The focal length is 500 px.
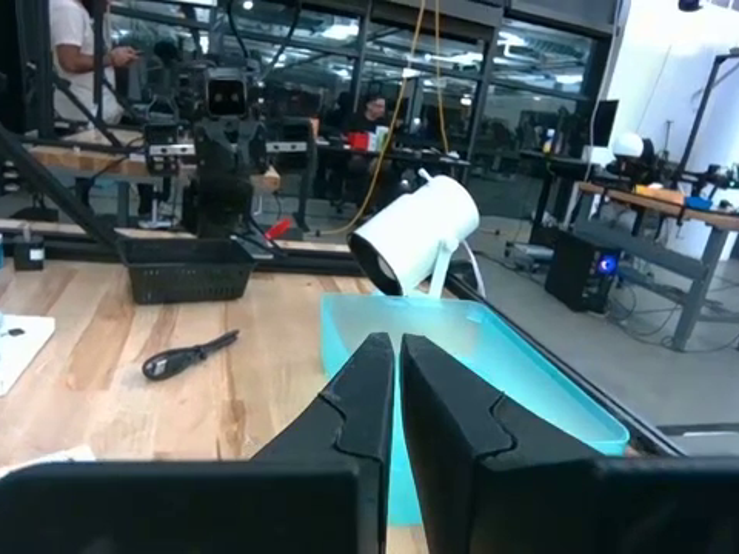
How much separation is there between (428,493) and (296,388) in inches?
15.57

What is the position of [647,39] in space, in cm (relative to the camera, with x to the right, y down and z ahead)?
(259.3, -221.9, 465.7)

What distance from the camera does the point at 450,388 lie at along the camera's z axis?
0.259 ft

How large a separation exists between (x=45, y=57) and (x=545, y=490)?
1988 mm

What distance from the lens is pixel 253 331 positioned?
0.561 m

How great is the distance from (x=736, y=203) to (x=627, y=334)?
3.577ft

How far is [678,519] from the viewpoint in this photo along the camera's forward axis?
0.117ft

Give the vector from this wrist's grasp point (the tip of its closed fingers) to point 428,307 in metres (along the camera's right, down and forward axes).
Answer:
(0.057, 0.016, 0.449)

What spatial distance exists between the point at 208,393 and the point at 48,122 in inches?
64.28

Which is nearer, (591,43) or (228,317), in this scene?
(228,317)

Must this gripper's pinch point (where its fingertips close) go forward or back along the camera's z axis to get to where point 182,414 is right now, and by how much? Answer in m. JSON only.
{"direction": "forward", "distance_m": 0.291}

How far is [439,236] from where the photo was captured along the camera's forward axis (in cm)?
62.9

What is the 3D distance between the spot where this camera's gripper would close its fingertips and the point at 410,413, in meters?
0.018

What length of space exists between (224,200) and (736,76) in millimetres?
4209

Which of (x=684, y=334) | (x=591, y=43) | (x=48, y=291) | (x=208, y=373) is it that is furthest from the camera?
(x=591, y=43)

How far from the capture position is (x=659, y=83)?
4702 mm

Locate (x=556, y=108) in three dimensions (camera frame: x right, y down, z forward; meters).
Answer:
(1.887, -1.702, 5.054)

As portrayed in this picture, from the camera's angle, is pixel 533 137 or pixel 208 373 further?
pixel 533 137

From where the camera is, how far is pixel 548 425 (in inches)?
2.68

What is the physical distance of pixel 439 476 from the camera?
0.078 metres

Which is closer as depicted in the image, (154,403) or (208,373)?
(154,403)

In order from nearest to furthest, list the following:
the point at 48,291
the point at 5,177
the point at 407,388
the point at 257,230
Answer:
the point at 407,388, the point at 48,291, the point at 257,230, the point at 5,177

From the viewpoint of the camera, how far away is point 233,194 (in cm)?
71.0

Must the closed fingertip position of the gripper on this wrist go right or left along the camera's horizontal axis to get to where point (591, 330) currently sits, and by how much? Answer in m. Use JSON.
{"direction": "right", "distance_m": 1.339}

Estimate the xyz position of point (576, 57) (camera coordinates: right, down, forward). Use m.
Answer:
(2.042, -2.165, 4.926)

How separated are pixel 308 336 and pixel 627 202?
130.57 inches

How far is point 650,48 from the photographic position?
15.319ft
